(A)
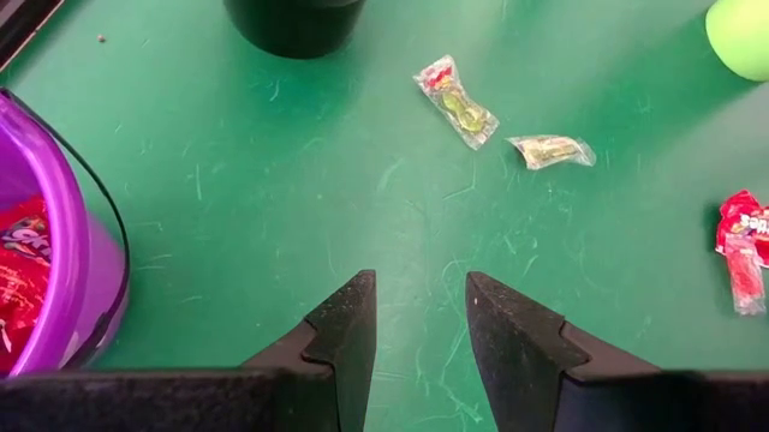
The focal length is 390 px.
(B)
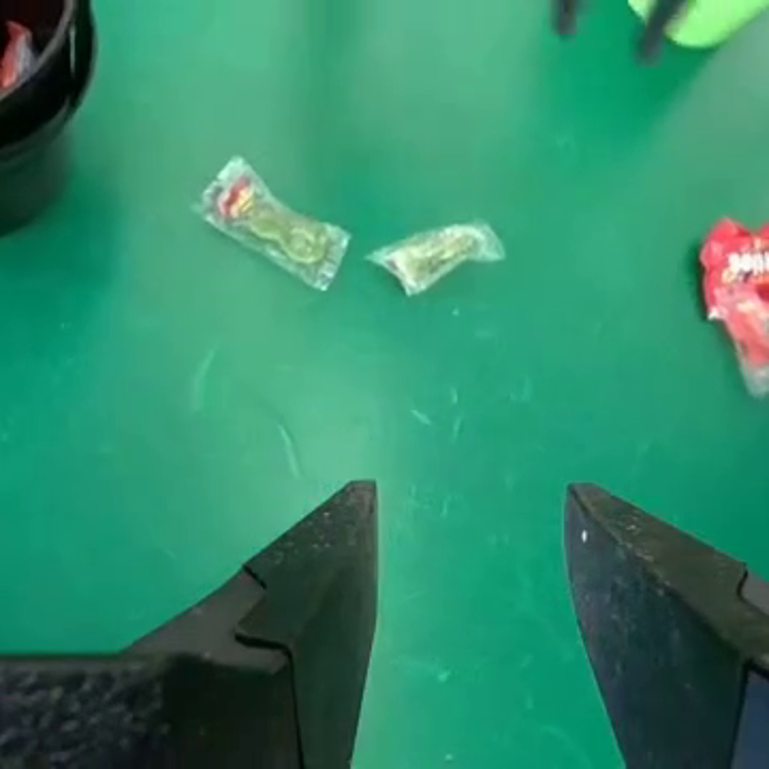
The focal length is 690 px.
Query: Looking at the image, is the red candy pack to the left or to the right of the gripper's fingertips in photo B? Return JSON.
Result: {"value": "right"}
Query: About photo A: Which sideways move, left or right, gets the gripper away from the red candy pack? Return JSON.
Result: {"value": "right"}
